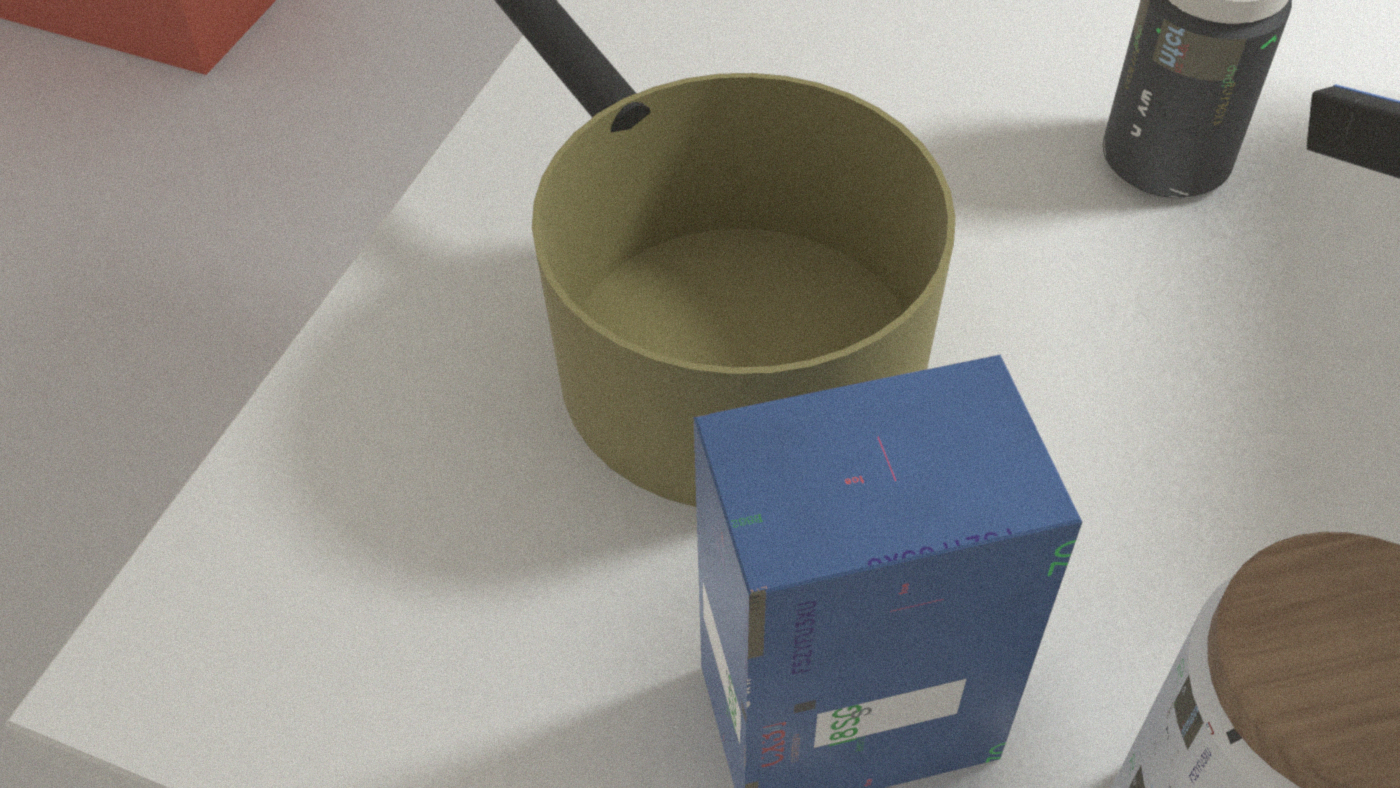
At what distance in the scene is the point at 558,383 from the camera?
2.150 ft

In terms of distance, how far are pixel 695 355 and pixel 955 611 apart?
0.25m

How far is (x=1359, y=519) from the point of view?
0.60 metres

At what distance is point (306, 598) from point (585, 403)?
13.7 centimetres

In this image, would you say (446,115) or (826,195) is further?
(446,115)

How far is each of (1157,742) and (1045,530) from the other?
8.9cm

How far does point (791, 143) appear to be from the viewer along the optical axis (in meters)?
0.66

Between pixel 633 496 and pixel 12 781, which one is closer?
pixel 633 496

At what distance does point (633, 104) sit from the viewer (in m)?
0.63

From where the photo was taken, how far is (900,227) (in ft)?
2.13

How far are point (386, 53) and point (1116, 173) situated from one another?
4.891 ft

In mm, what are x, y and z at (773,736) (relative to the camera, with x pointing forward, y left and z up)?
(476, -24, -112)

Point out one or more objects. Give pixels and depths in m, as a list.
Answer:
- box (875, 575): 0.410 m

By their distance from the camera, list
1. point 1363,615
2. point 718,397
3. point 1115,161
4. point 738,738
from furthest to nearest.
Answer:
point 1115,161
point 718,397
point 738,738
point 1363,615

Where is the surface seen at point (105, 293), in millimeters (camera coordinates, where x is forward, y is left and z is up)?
(1750, 712, 120)

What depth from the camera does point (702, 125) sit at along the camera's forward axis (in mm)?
656

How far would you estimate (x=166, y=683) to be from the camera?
0.57m

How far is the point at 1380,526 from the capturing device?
60.2cm
